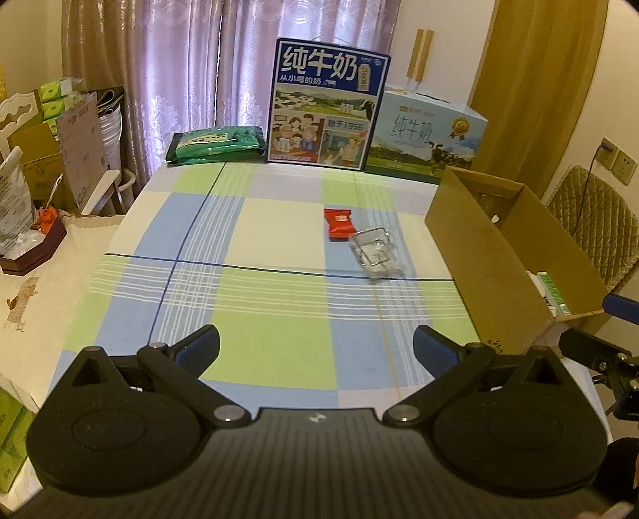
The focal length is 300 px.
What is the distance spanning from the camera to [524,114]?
2.242 feet

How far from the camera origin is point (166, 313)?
13.14 inches

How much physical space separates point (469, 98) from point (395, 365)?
2.427 feet

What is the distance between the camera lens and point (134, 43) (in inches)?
38.49

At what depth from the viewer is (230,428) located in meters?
0.056

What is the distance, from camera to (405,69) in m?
1.018

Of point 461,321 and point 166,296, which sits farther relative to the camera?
point 461,321

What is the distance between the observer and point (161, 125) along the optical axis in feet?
4.469

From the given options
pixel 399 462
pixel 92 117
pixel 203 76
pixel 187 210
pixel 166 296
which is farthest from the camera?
pixel 203 76

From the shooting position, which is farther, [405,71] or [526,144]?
[405,71]

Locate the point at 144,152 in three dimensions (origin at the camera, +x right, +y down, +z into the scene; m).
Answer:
(-0.967, -0.580, 1.401)

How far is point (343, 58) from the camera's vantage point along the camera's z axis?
0.482 meters

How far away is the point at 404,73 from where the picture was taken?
3.386ft

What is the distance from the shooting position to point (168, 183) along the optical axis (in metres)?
0.526

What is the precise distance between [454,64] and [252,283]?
0.869 m

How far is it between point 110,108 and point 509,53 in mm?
1565

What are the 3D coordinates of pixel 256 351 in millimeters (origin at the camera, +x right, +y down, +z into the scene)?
(-68, 108, 321)

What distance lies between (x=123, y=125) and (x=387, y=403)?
1703 mm

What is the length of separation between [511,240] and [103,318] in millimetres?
750

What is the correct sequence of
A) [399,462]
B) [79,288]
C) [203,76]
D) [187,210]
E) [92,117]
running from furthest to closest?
1. [203,76]
2. [92,117]
3. [79,288]
4. [187,210]
5. [399,462]

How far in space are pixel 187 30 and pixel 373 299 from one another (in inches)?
58.75

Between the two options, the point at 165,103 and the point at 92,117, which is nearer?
the point at 92,117

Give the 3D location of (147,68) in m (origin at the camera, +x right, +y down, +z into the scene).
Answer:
(-0.863, -0.955, 1.117)
